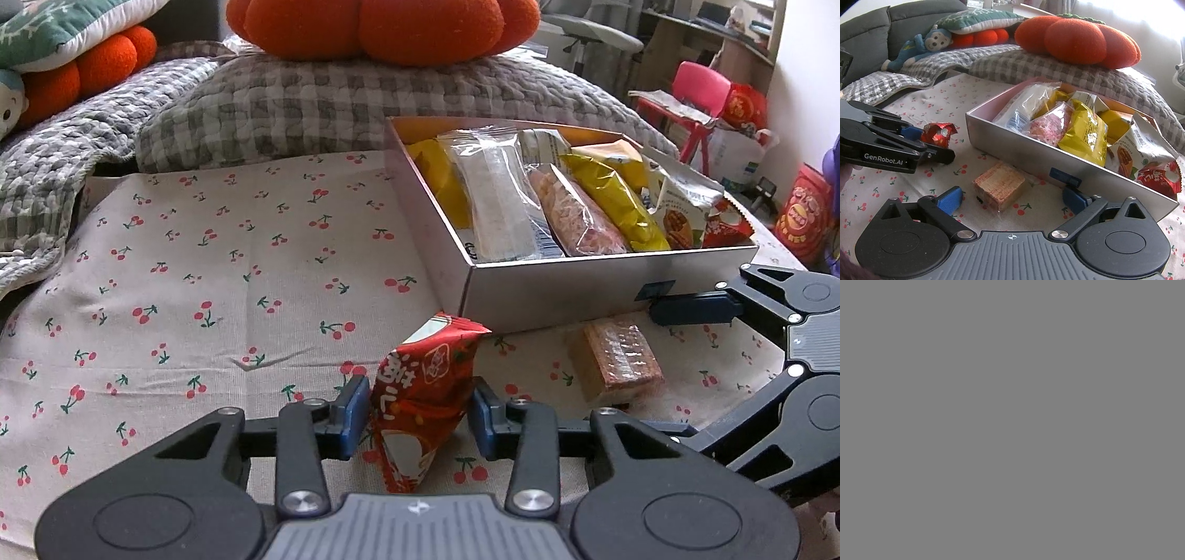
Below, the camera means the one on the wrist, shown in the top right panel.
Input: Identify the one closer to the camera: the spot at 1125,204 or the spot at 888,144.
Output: the spot at 1125,204
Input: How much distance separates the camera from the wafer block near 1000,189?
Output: approx. 13.6 cm
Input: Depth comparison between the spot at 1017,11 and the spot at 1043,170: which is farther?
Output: the spot at 1017,11
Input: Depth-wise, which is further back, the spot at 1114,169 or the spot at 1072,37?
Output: the spot at 1072,37
